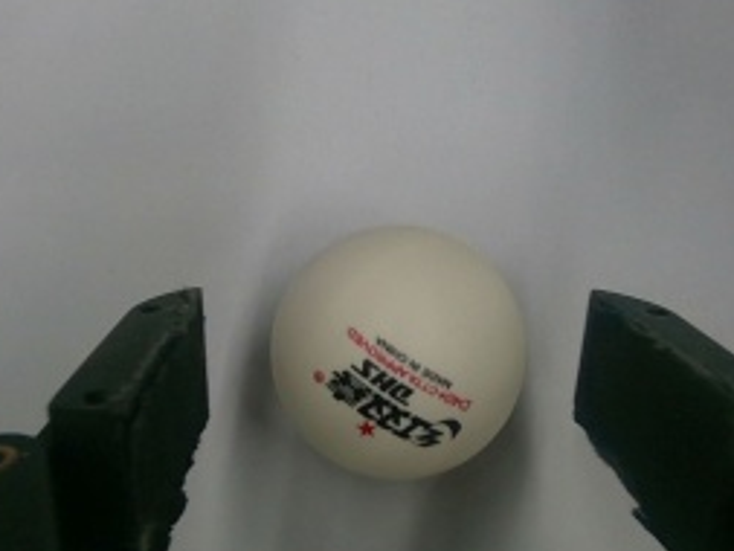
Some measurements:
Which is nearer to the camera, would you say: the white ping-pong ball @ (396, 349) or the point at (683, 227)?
the white ping-pong ball @ (396, 349)
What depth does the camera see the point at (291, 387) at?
~8.1 cm
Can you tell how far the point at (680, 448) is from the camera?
~7.2 cm
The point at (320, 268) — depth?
~8.3 cm
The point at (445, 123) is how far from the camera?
~13.6 cm
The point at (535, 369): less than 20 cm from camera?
yes
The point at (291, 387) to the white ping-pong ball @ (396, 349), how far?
~1.5 cm
